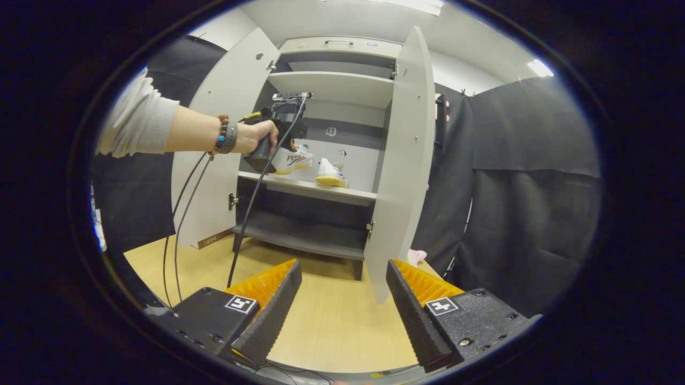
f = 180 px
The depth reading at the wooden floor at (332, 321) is 0.302 metres.
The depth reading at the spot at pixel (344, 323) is 0.297 metres.
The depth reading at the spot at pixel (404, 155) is 0.300 metres.
